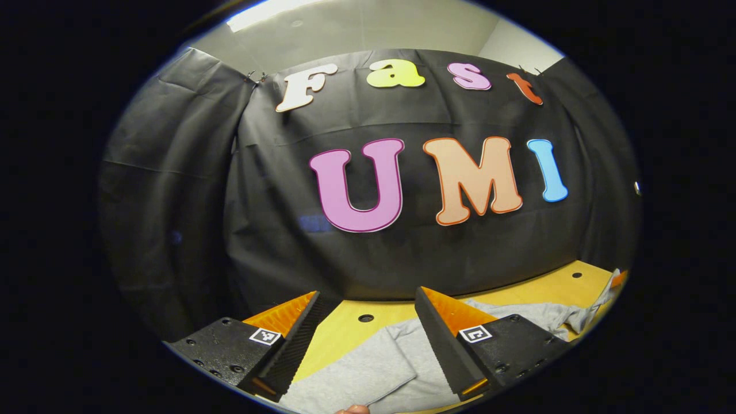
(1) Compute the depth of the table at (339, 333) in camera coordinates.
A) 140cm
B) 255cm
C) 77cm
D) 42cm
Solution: D) 42cm
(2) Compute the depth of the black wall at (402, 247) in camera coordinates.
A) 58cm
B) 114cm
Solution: A) 58cm
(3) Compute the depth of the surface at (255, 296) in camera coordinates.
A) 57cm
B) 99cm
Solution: A) 57cm
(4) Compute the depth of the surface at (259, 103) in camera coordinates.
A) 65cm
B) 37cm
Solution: A) 65cm
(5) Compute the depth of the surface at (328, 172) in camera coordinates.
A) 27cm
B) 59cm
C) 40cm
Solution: B) 59cm
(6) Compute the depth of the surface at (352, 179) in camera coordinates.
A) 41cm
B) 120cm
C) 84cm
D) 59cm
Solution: D) 59cm
